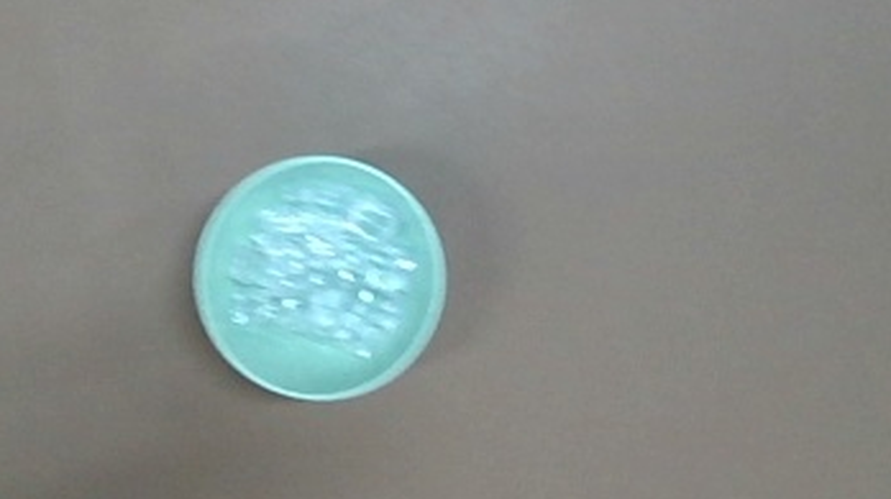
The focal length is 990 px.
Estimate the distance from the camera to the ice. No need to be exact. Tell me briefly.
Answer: The camera is 0.57m from the ice.
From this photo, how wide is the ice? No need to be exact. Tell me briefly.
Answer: Maybe 0.10m.
